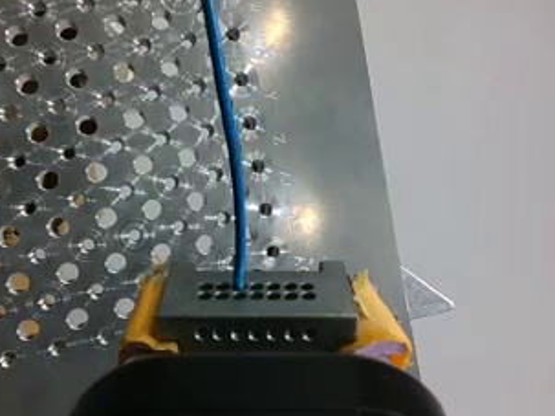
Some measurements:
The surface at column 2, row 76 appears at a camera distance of 0.222m.
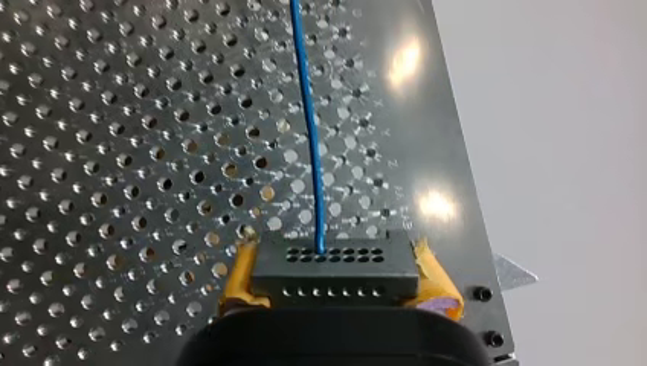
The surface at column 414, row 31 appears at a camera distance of 0.298m.
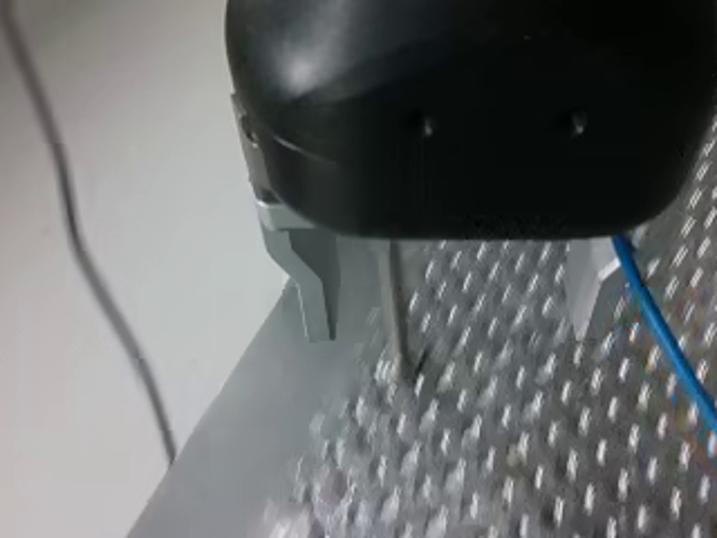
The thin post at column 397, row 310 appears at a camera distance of 0.270m.
